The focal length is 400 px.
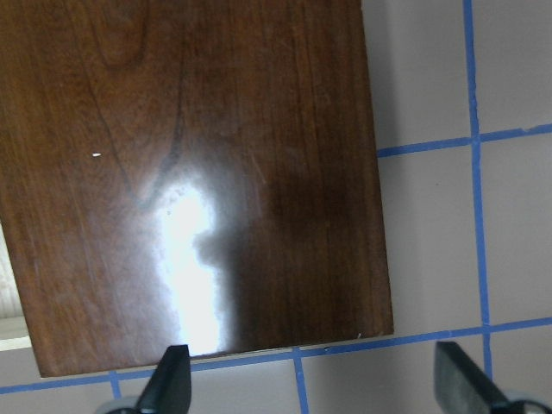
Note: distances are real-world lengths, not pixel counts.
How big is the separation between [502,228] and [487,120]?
131mm

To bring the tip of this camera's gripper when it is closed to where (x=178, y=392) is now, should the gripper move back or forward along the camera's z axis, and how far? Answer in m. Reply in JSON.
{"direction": "back", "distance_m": 0.028}

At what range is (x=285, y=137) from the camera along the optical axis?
0.26 m

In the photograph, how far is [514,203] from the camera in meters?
0.48

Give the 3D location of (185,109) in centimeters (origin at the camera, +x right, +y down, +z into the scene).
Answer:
(-6.1, -6.4, 26.0)

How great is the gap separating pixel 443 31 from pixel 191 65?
0.33 meters

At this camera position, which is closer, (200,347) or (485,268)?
(200,347)

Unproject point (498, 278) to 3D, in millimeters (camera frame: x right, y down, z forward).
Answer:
(273, 86, 496)

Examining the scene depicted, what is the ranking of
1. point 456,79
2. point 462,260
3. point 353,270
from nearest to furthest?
1. point 353,270
2. point 456,79
3. point 462,260

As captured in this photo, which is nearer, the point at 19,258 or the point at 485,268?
the point at 19,258

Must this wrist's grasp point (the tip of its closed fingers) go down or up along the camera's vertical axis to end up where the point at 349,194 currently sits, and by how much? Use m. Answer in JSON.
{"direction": "up", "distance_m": 0.067}

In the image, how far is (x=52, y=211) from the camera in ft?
0.89

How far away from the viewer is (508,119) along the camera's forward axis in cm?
46.5

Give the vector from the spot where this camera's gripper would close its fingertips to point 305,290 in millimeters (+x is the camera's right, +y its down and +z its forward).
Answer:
(7, -1, 118)

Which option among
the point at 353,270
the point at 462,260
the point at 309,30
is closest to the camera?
the point at 309,30

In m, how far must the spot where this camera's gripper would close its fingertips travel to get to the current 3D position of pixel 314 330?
0.13

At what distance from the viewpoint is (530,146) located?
18.50 inches

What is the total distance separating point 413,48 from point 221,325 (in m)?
0.37

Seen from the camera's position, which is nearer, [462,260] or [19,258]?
[19,258]

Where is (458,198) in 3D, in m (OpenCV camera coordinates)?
(0.216, -0.012, 0.481)

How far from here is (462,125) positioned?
467 mm

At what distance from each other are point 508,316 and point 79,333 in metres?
0.49

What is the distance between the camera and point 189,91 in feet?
0.85

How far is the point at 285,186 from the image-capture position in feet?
0.88

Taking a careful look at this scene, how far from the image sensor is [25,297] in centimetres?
28.1

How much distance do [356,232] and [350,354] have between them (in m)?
0.30

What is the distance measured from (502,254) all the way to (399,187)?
0.504 ft
